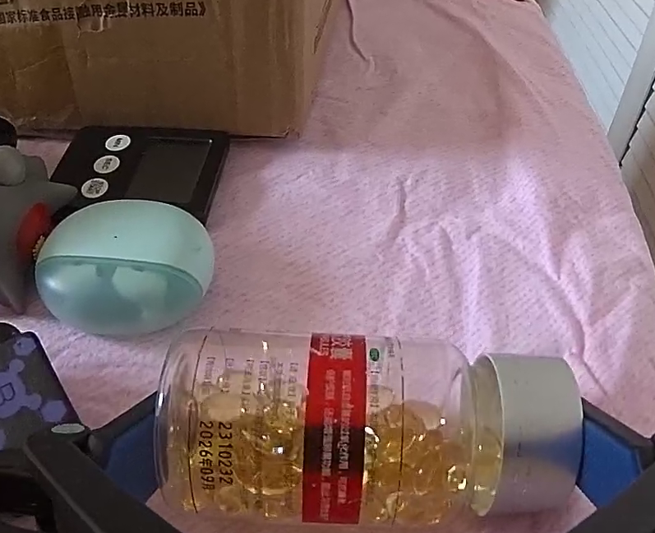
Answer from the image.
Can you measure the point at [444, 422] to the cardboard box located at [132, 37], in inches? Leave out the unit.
7.1
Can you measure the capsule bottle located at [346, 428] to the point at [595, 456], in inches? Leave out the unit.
2.0
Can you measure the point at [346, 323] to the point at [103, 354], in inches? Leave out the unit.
3.0
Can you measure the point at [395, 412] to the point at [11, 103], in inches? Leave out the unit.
8.7
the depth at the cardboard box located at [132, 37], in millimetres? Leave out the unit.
214
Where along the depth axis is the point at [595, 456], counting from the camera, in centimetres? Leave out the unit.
11.1
